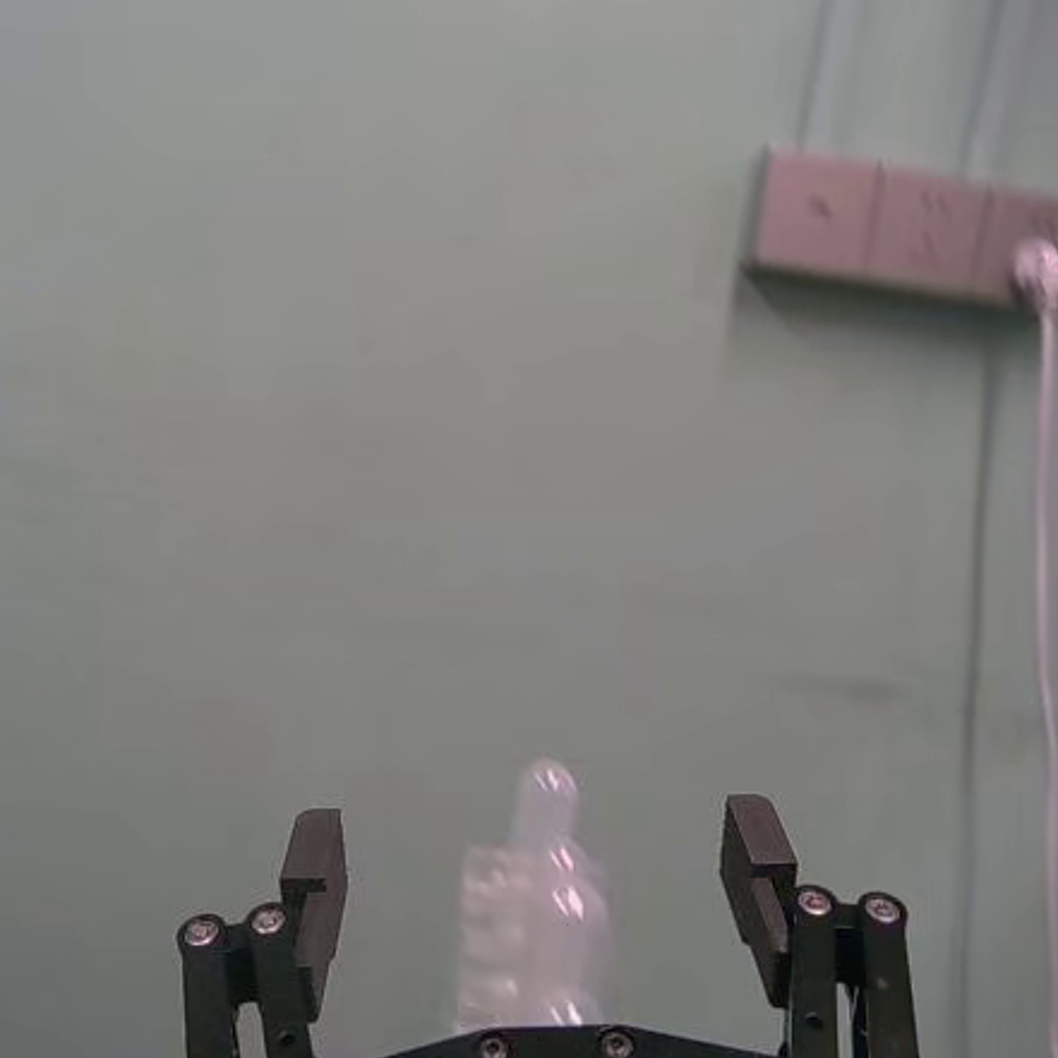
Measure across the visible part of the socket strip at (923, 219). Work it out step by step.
Physical span ~ 8.8 cm
Edge pixels: (911, 293), (931, 173)
Apparent span = sqrt((931 - 911)**2 + (293 - 173)**2) = 122 px
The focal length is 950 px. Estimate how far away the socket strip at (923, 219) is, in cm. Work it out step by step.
Depth = focal length * physical span / apparent span = 950 * 8.8 / 122 = 68.5 cm
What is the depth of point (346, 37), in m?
0.689
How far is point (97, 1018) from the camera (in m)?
0.773
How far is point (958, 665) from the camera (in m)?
0.756
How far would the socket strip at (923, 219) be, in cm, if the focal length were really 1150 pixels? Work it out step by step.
Depth = focal length * physical span / apparent span = 1150 * 8.8 / 122 = 83.0 cm
